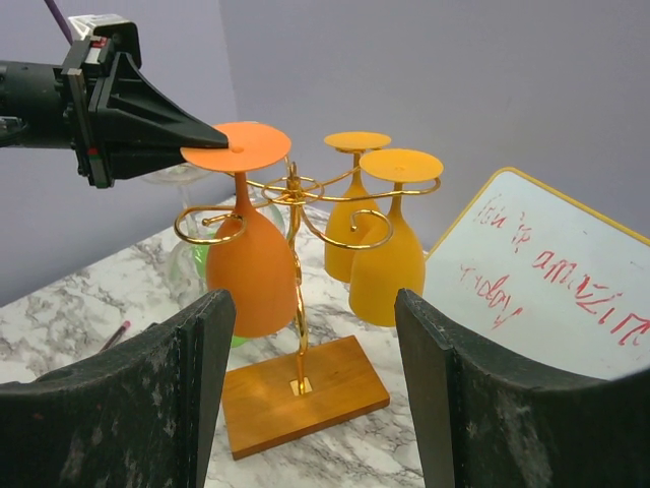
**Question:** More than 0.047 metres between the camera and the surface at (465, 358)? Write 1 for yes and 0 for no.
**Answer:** 1

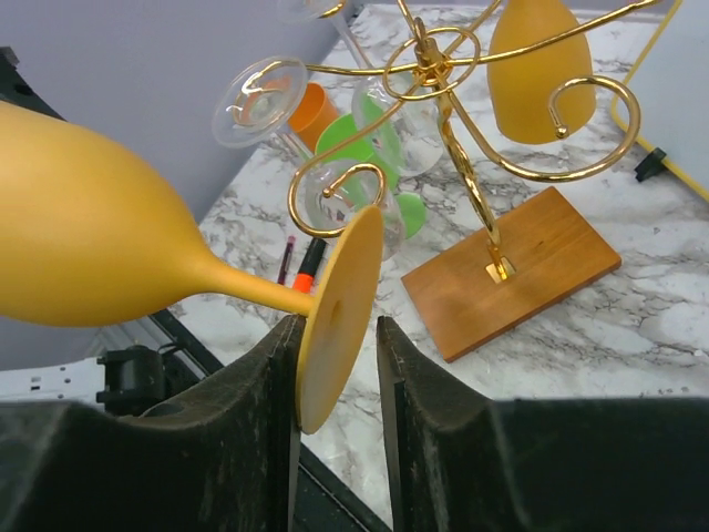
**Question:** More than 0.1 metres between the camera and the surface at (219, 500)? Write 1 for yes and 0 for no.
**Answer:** 0

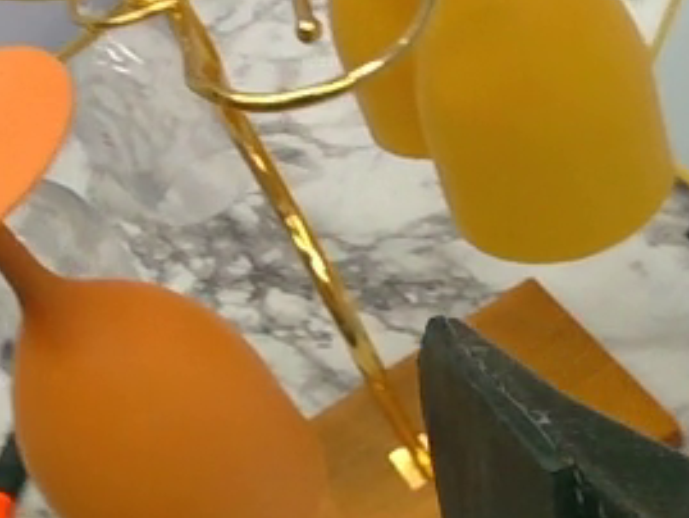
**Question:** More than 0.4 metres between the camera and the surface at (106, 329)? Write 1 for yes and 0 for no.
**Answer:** 0

